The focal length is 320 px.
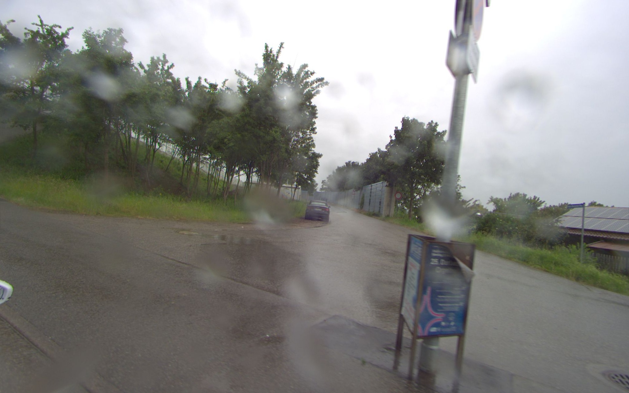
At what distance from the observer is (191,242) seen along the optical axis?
8769 millimetres

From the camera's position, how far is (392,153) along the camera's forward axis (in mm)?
32293

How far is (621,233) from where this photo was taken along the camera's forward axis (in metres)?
19.8

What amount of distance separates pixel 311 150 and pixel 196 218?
57.5ft

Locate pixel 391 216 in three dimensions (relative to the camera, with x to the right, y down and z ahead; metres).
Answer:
(8.39, 1.25, 36.04)

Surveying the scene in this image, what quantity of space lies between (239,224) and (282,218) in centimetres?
471

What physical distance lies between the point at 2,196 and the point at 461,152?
55.8ft

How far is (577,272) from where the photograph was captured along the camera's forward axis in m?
11.3

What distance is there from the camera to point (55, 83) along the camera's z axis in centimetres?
2637

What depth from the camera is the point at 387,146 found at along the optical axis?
33.2 meters

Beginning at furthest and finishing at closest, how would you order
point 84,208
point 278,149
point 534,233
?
point 534,233 → point 278,149 → point 84,208

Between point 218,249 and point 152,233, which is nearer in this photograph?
point 218,249

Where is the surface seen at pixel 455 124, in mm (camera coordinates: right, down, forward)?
(1368, -763, 3176)

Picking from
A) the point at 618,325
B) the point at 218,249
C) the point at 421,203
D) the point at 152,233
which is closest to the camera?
the point at 618,325

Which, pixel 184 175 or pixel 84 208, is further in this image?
pixel 184 175

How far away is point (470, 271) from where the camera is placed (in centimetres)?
305

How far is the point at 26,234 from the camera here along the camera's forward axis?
7036 millimetres

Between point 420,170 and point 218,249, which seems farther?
point 420,170

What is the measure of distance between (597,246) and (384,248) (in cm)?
1661

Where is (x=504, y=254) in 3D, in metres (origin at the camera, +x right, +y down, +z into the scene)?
(8.23, 2.07, 14.11)

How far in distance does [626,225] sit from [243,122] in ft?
79.3

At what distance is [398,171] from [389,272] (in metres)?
24.5

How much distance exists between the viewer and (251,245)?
924 centimetres
